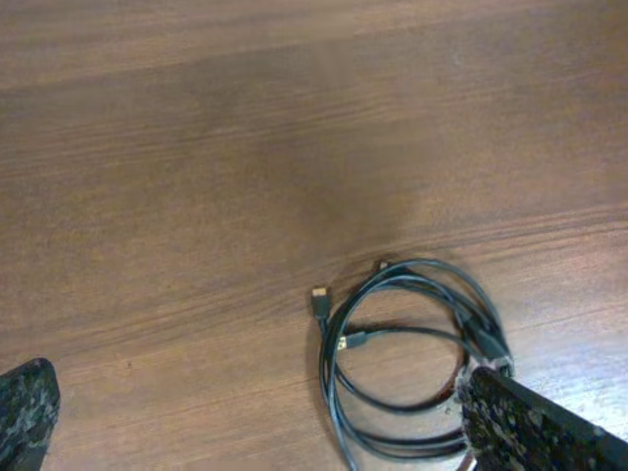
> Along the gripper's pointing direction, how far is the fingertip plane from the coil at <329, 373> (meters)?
That'd be 0.210 m.
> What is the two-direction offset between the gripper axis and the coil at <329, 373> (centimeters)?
The gripper should go 5.2 cm right and 19.9 cm down.
